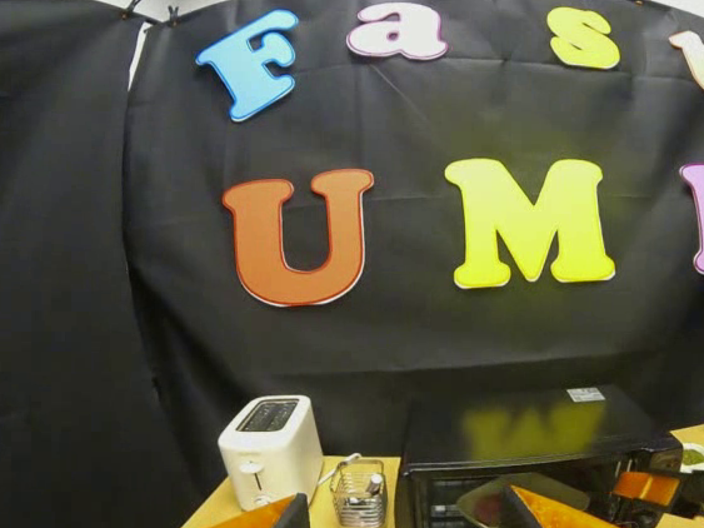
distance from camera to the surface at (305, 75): 78 centimeters
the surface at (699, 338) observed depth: 60 centimeters
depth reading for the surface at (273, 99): 79 centimeters
